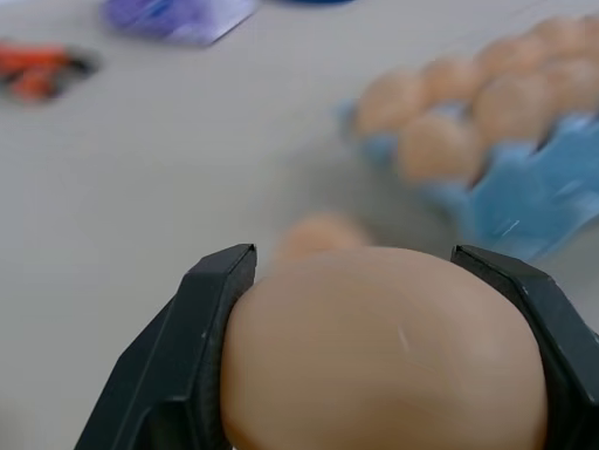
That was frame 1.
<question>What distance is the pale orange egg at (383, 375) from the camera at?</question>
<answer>Approximately 5.9 cm</answer>
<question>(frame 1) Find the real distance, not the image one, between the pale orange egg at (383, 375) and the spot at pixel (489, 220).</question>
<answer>Approximately 17.8 cm</answer>
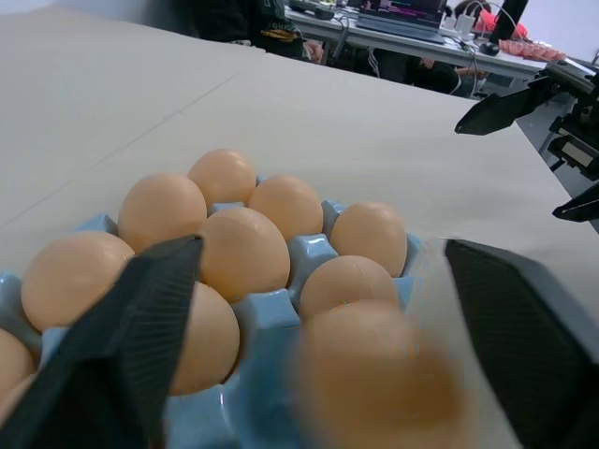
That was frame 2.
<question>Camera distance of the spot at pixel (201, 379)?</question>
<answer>Approximately 12.3 cm</answer>
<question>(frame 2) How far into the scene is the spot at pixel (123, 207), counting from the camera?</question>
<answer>Approximately 19.2 cm</answer>
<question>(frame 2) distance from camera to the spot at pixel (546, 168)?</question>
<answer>Approximately 42.7 cm</answer>
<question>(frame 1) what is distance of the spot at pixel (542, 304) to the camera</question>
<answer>Approximately 6.9 cm</answer>
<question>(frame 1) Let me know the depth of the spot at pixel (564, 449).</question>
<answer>Approximately 5.7 cm</answer>
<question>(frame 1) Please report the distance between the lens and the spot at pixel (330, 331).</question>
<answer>Approximately 6.4 cm</answer>
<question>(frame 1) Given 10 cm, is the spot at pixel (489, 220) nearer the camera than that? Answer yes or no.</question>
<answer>No</answer>
